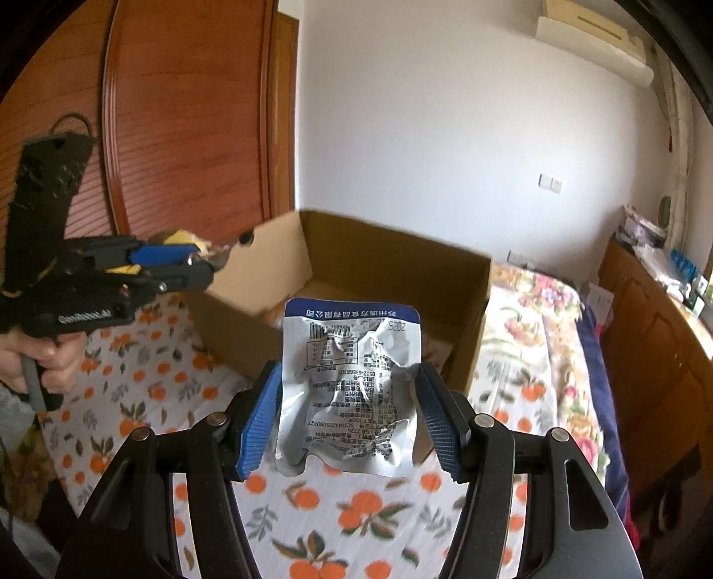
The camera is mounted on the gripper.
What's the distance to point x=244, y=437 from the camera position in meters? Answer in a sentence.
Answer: I'd estimate 0.068 m.
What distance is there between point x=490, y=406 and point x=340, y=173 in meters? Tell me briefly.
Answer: Close to 2.041 m.
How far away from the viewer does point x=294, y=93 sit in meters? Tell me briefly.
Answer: Roughly 1.699 m.
